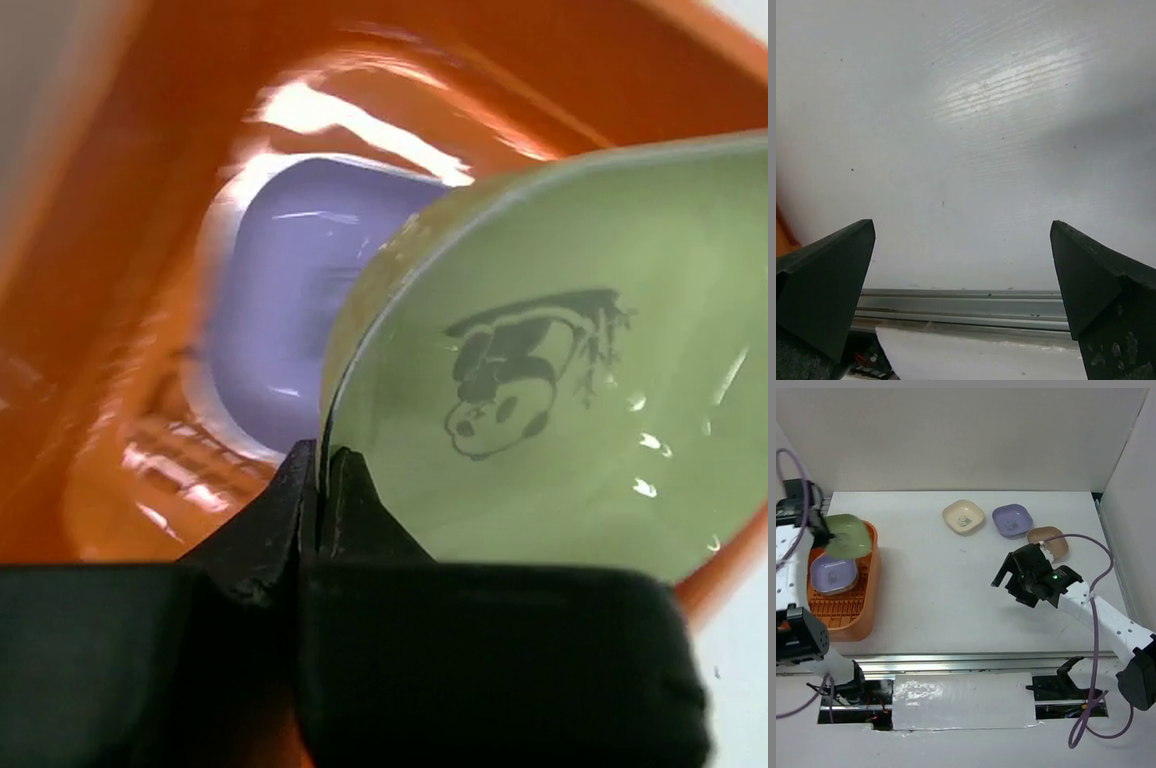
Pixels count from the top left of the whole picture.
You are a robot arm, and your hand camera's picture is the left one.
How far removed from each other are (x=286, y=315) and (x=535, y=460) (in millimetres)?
163

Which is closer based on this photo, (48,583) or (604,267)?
(48,583)

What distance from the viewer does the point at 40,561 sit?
348 mm

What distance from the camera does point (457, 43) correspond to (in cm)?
27.5

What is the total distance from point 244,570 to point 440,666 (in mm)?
49

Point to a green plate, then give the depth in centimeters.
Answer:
(596, 402), 19.7 centimeters

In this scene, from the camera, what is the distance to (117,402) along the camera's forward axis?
1.161ft

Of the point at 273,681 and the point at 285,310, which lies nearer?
the point at 273,681

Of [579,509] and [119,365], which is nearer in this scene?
[579,509]

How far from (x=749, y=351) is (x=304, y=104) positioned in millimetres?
239

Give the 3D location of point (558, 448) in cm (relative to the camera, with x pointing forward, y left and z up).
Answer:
(19.9, -5.4, -2.0)

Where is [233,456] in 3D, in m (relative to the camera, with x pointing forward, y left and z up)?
(0.365, 0.088, -0.043)

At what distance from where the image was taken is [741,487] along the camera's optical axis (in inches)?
8.10

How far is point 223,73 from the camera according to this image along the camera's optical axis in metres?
0.273

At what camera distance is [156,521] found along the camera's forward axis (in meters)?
0.371

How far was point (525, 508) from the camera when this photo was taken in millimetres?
198

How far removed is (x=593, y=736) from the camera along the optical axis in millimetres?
29

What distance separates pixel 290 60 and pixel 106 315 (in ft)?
0.512
